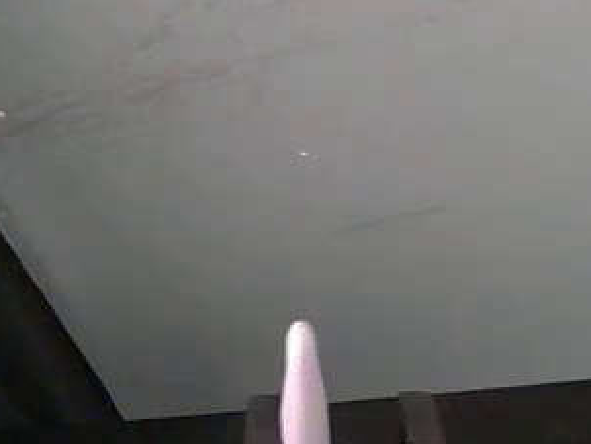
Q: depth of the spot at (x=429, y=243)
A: 743 mm
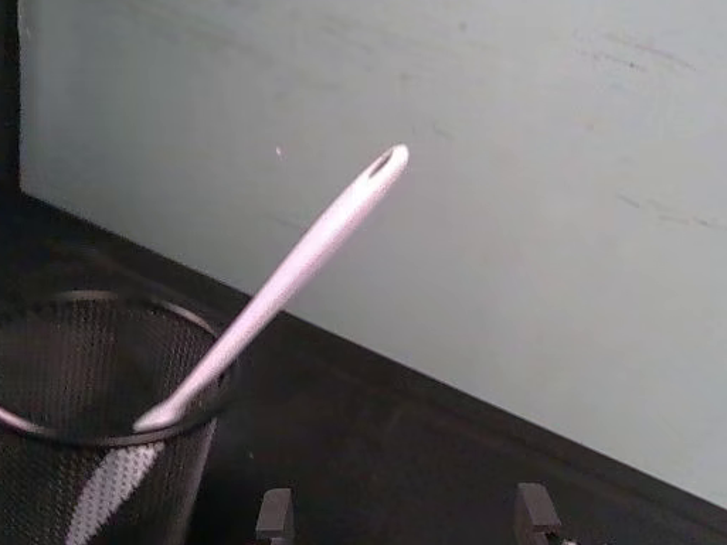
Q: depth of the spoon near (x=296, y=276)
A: 198 mm
